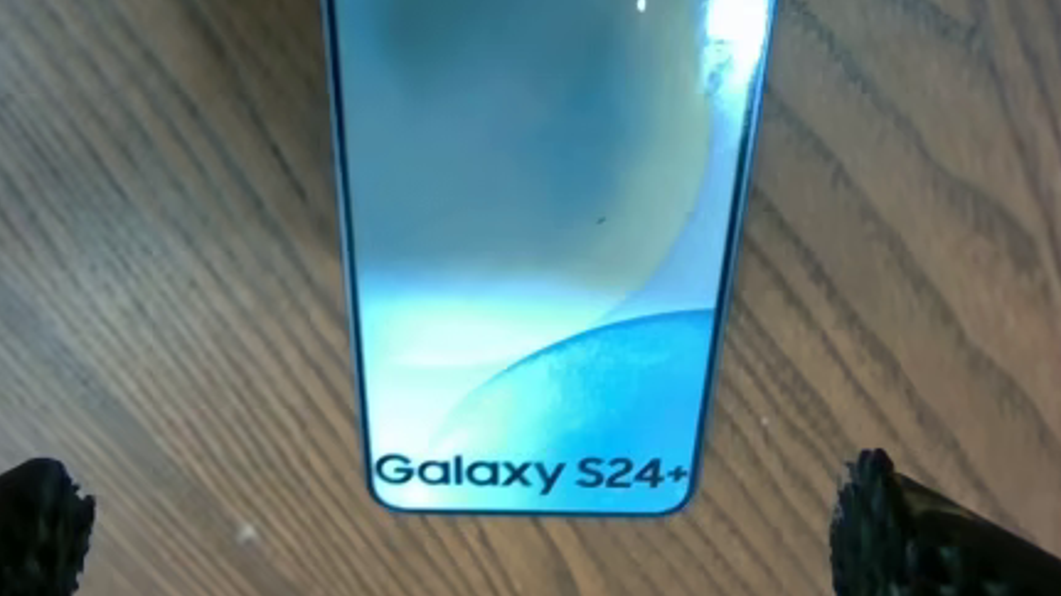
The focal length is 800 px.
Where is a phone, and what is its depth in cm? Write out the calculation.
Pixel: (557, 149)
Opposite edges: (333, 147), (752, 147)
Size in pixels = 752 − 333 = 419 px
Actual size ≈ 7.6 cm
Distance from the camera = focal length × actual size / size in pixels = 800 × 7.6 / 419 = 14.5 cm
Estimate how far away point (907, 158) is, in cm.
15.4
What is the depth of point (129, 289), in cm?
17.0
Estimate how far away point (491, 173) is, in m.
0.15
